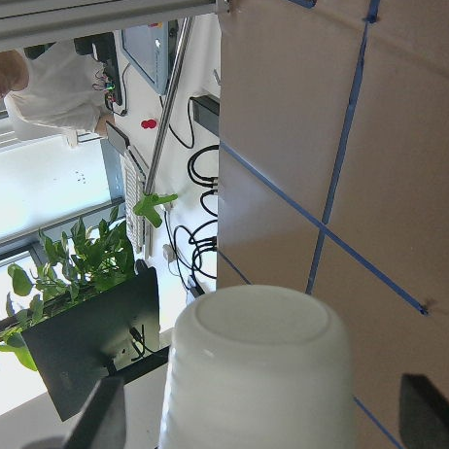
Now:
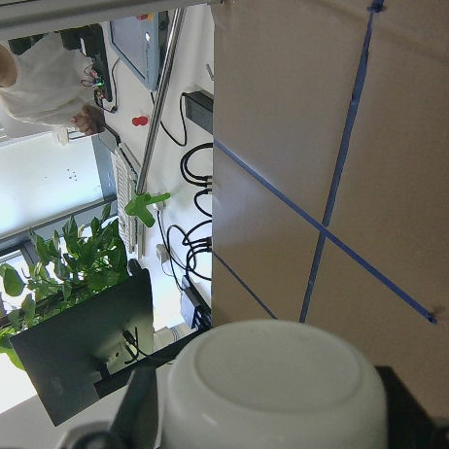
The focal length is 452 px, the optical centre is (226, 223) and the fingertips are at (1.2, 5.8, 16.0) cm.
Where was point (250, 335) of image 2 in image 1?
[242, 296]
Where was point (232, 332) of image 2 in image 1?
[227, 293]
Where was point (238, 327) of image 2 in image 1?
[232, 290]
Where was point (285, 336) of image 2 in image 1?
[270, 297]
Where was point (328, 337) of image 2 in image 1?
[306, 298]
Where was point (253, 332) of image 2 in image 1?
[244, 294]
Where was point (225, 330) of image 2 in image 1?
[222, 292]
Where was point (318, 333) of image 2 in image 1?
[298, 295]
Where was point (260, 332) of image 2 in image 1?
[251, 294]
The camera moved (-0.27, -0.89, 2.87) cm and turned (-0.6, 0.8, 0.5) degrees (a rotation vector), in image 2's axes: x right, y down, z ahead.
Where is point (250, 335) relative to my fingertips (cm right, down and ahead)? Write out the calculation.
In image 1: (242, 296)
Lens distortion: small
With the camera's turn undone = (242, 296) rotated by (0.6, -0.8, -0.5) degrees = (236, 291)
Disparity in y = 291 − 335 = -44 px
Pixels from centre = 291 − 223 = 68 px
Depth = (focal length × move down − pixels from centre × move ahead) / disparity = (452 × (-0.89) − 68 × 2.87) / (-44) = (-402.28 − 195.16) / (-44) = -597.44 / (-44) = 13.6 cm
Right of the camera = (x − centre x) × depth / focal length = (250 − 226) × 13.6 / 452 = 0.7 cm
Down from the camera = (y − centre y) × depth / focal length = (335 − 223) × 13.6 / 452 = 3.4 cm
From the fingertips = (right, down, depth) − fingertips = (0.7, 3.4, 13.6) − (1.2, 5.8, 16.0) = (-0.5, -2.4, -2.4) cm
Is that point where the fingertips would close? no
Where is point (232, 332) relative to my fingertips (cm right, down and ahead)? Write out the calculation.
In image 1: (227, 293)
Lens distortion: small
With the camera's turn undone = (227, 293) rotated by (0.6, -0.8, -0.5) degrees = (221, 288)
Disparity in y = 288 − 332 = -44 px
Pixels from centre = 288 − 223 = 65 px
Depth = (focal length × move down − pixels from centre × move ahead) / disparity = (452 × (-0.89) − 65 × 2.87) / (-44) = (-402.28 − 186.55) / (-44) = -588.83 / (-44) = 13.4 cm
Right of the camera = (x − centre x) × depth / focal length = (232 − 226) × 13.4 / 452 = 0.2 cm
Down from the camera = (y − centre y) × depth / focal length = (332 − 223) × 13.4 / 452 = 3.2 cm
From the fingertips = (right, down, depth) − fingertips = (0.2, 3.2, 13.4) − (1.2, 5.8, 16.0) = (-1.0, -2.6, -2.6) cm
Is that point where the fingertips would close? no
